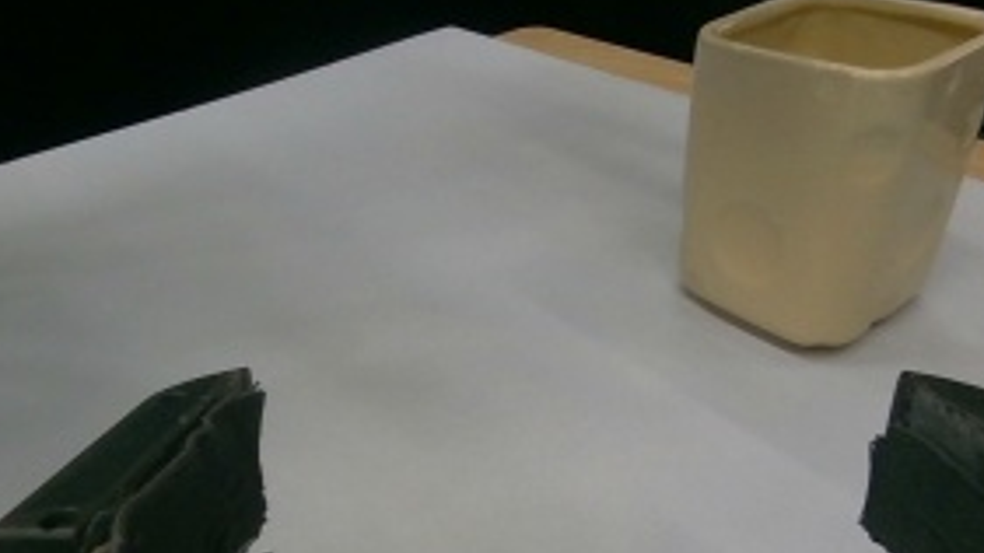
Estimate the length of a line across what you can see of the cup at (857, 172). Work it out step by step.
Real span ≈ 9.4 cm
Opposite edges: (689, 148), (956, 186)
Span in pixels = √((956 − 689)² + (186 − 148)²) = 270 px
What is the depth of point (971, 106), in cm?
25.1
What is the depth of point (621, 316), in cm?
32.1
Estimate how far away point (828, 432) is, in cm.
26.1
